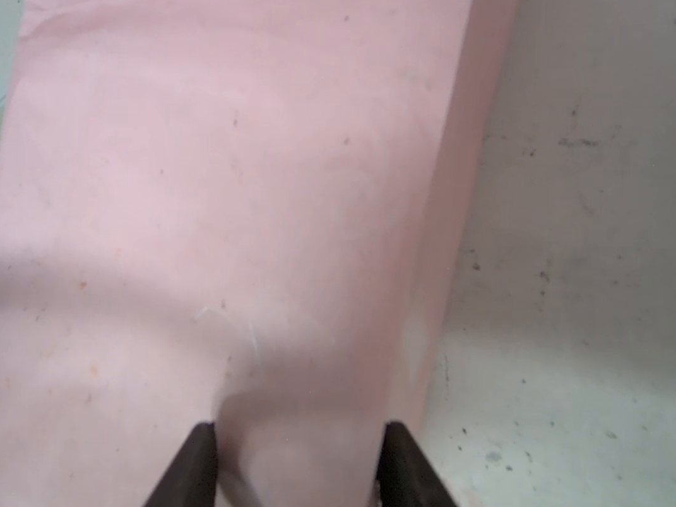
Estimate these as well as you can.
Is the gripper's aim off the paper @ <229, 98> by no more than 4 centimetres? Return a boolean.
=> False
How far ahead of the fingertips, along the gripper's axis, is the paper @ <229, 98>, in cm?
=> 3.3 centimetres.
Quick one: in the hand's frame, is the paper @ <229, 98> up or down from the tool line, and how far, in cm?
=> 6.5 centimetres up.
